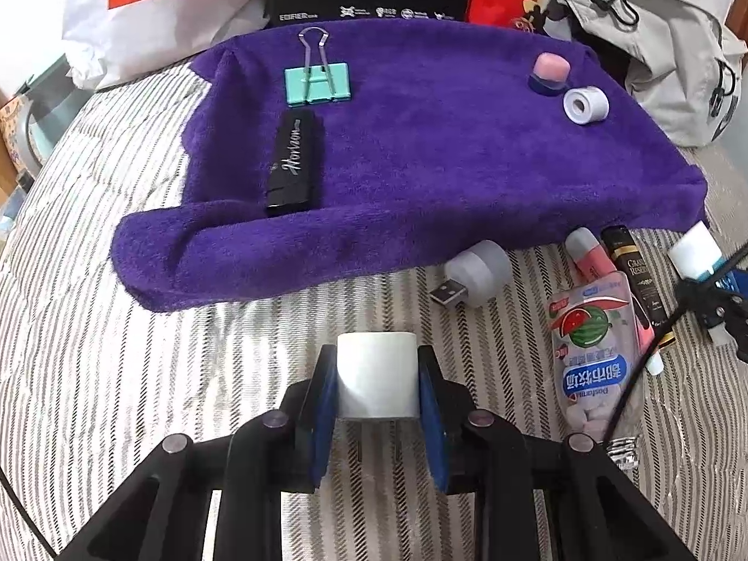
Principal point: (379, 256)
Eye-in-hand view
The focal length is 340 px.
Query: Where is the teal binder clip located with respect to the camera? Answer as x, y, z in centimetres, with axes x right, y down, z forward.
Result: (-3.9, -12.6, 19.5)
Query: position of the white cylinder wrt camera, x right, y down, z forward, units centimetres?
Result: (0.0, 3.3, 10.2)
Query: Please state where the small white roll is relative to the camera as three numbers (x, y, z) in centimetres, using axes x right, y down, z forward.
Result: (16.4, -12.8, 20.0)
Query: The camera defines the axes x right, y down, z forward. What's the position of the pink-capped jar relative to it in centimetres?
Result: (14.4, -16.2, 21.6)
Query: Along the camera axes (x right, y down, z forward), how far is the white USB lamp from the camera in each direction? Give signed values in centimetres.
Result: (3.8, 0.1, 13.0)
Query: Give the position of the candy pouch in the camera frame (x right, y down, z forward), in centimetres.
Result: (8.3, 3.3, 10.5)
